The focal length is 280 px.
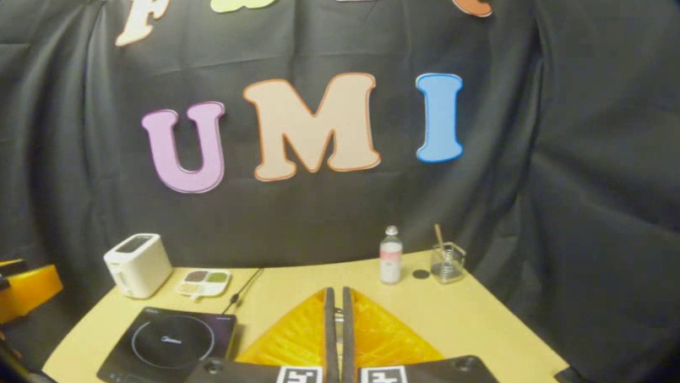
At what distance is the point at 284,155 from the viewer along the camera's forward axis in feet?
2.428

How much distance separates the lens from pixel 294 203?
0.788m

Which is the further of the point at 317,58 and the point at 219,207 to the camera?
the point at 219,207

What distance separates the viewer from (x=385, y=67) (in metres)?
0.702

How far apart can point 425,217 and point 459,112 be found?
1.327 ft

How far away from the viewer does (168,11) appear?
554mm

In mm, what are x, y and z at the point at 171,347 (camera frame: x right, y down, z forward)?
(-338, 365, 378)

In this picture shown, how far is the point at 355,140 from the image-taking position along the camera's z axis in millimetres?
753

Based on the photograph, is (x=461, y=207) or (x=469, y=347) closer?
(x=469, y=347)

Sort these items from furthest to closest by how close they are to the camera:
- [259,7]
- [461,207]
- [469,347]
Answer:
[461,207] → [259,7] → [469,347]

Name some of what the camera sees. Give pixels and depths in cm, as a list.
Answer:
- light wooden table [471,329]: 49.2 cm

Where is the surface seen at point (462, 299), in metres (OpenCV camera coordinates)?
(0.321, 0.326, 0.609)

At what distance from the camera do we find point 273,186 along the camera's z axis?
765 mm

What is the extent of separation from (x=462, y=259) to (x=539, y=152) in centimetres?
53.3

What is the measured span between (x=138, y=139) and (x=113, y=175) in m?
0.170

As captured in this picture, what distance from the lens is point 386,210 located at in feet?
2.735

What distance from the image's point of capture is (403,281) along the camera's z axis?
2.393ft

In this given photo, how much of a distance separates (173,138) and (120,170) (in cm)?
24.2
